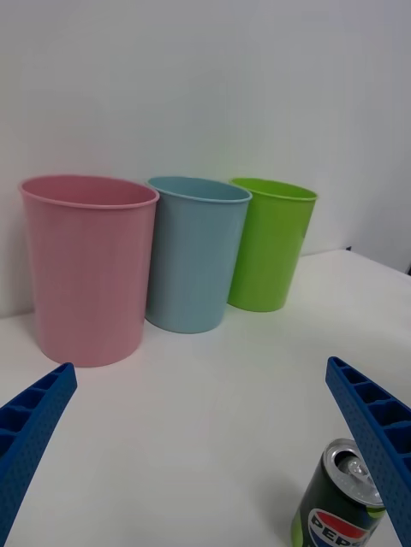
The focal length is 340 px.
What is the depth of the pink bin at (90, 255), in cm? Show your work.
Physical span ≈ 14.2 cm
Opposite edges: (31, 264), (148, 278)
Span in the image = √((148 − 31)² + (278 − 264)²) = 118 px
Depth = focal length × physical span ÷ span in the image = 340 × 14.2 ÷ 118 = 40.9 cm
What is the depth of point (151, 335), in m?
0.530
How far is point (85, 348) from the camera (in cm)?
42.8
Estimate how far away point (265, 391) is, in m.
0.452
